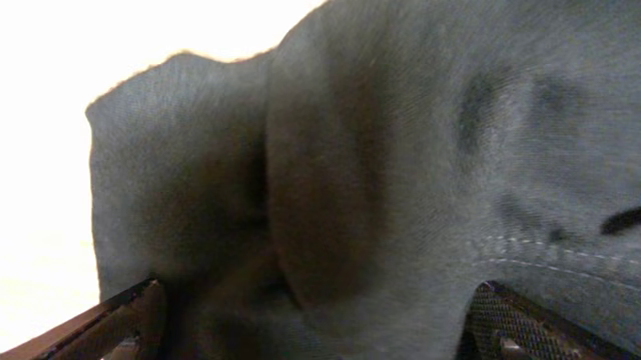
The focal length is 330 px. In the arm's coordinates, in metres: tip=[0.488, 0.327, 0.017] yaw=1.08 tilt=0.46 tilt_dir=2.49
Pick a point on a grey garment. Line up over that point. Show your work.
Grey garment: at (404, 155)
Going straight down, the gripper lands at: (316, 295)
Error right in the picture ≈ 0.024 m
Error up in the picture ≈ 0.042 m
Picture right, in the arm's axes = (cos(yaw), sin(yaw)) = (cos(1.08), sin(1.08)) = (0.471, 0.882)
Picture up, in the arm's axes = (-sin(yaw), cos(yaw)) = (-0.882, 0.471)
Move = error right · picture right + error up · picture up = 0.024 · (0.471, 0.882) + 0.042 · (-0.882, 0.471) = (-0.026, 0.041) m
New position = tip + move = (0.488, 0.327) + (-0.026, 0.041) = (0.462, 0.368) m
Length of the move = √((-0.026)² + 0.041²) = 0.049 m
Lined up to begin with (within 0.02 m)? 0.049 ≥ 0.02, so no
